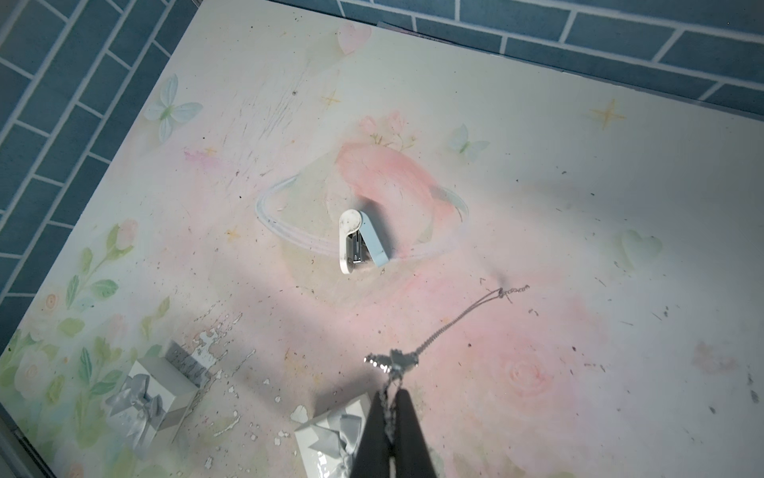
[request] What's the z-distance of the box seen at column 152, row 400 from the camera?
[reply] Roughly 30.1 cm.
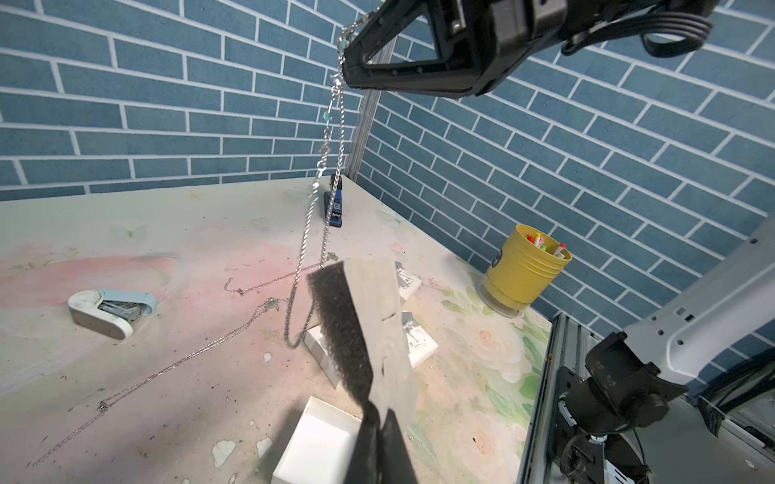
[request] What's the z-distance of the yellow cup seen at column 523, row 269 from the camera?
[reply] Roughly 52.4 cm.
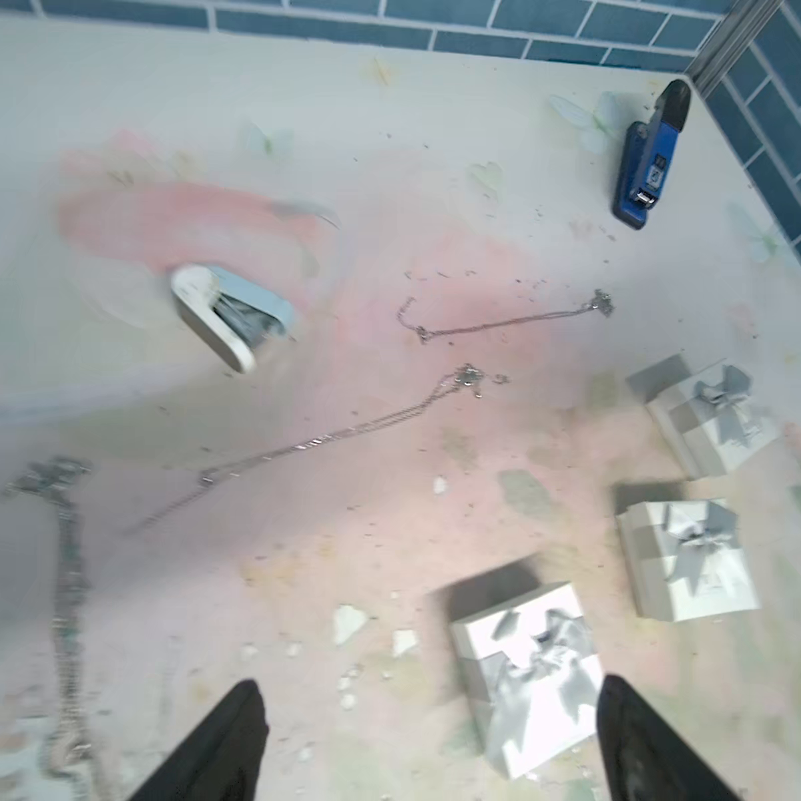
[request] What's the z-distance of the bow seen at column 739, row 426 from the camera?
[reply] Roughly 35.5 cm.
